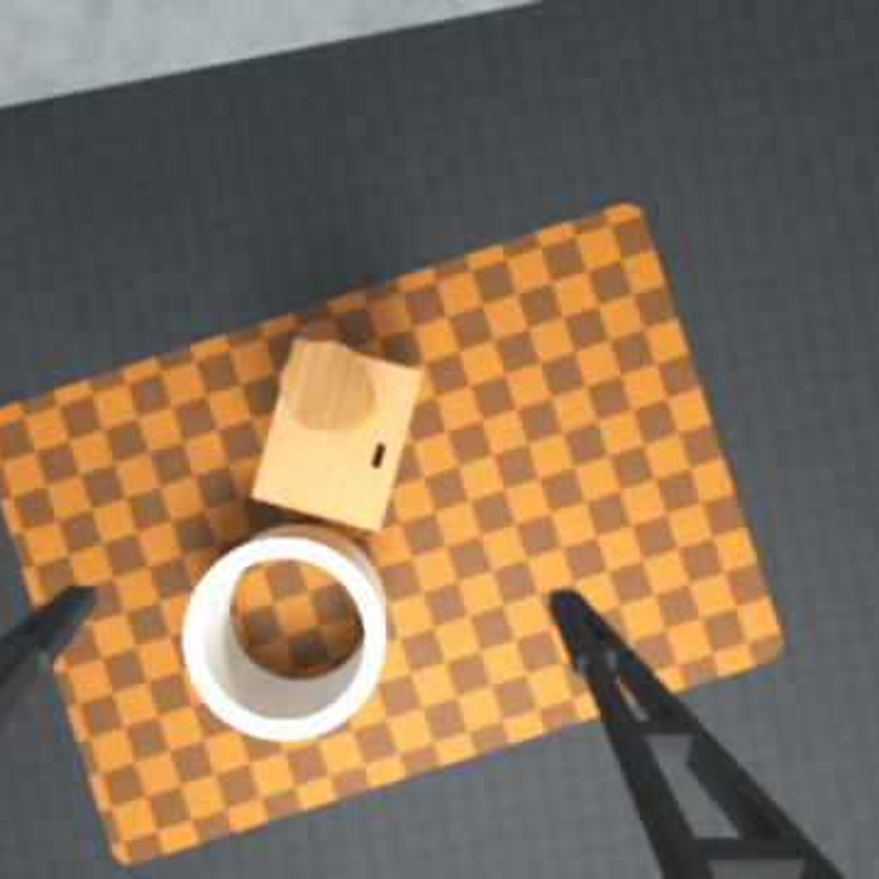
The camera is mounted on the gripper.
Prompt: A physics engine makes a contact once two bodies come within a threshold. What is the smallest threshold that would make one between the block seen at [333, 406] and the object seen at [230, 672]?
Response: 0.018 m

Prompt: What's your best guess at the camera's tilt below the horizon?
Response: 86°

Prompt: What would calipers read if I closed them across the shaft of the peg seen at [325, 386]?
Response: 0.027 m

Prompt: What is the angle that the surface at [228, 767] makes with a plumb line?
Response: 90°

